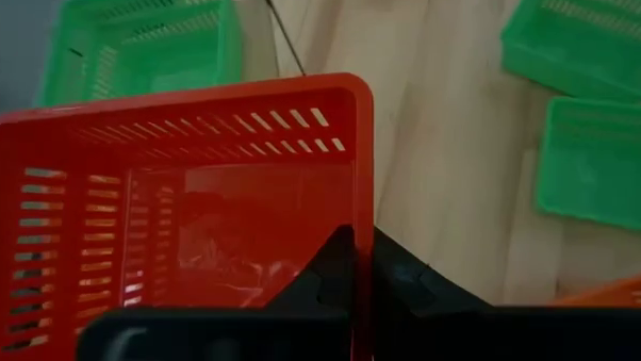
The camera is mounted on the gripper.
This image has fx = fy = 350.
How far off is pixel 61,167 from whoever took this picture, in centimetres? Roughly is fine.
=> 16
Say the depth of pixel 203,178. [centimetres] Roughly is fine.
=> 18
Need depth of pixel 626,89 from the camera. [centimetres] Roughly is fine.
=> 32
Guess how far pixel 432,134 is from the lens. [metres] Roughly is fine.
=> 0.40
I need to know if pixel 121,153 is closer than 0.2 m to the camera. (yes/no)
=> Yes.
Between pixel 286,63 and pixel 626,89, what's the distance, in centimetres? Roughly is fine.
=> 37
